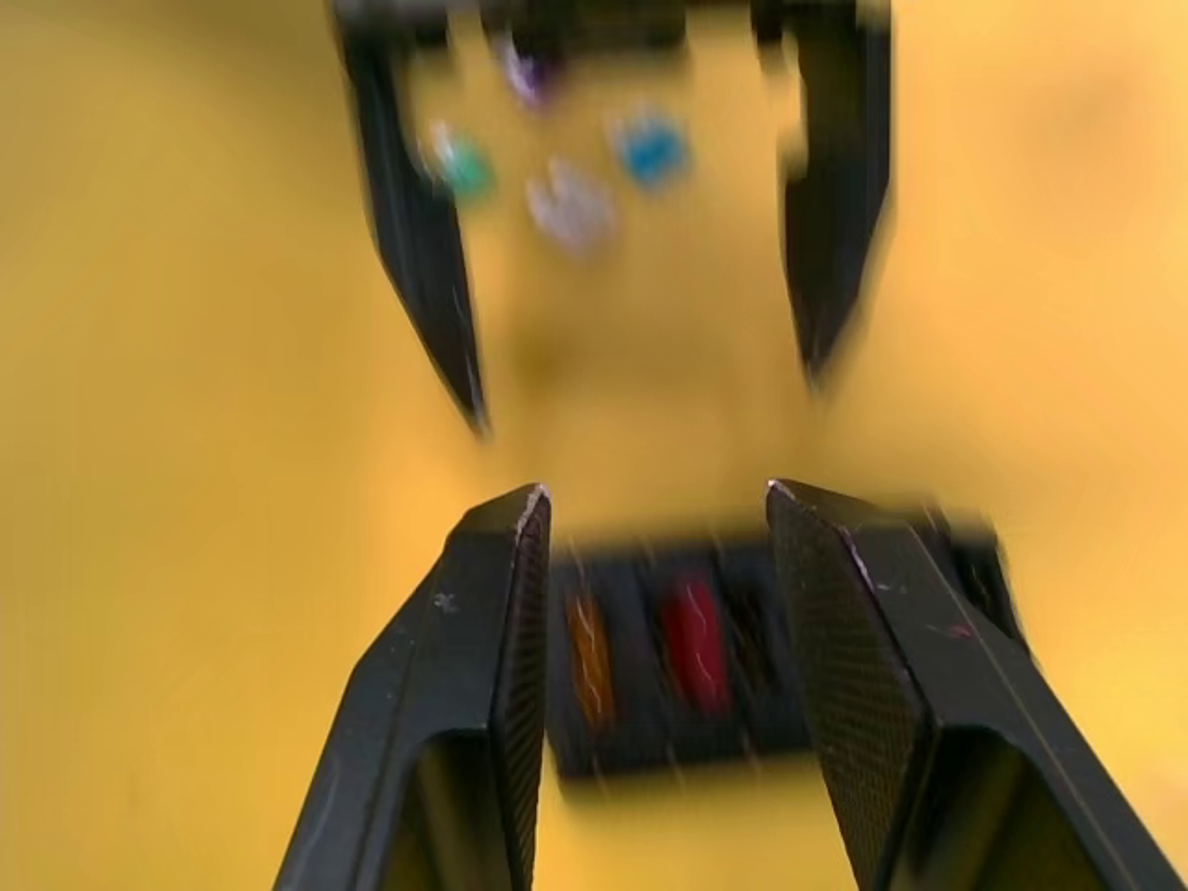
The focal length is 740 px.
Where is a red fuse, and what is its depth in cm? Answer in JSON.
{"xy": [691, 611], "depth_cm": 14.7}
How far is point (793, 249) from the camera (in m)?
0.161
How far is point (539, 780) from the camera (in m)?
0.074
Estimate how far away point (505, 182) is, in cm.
19.9
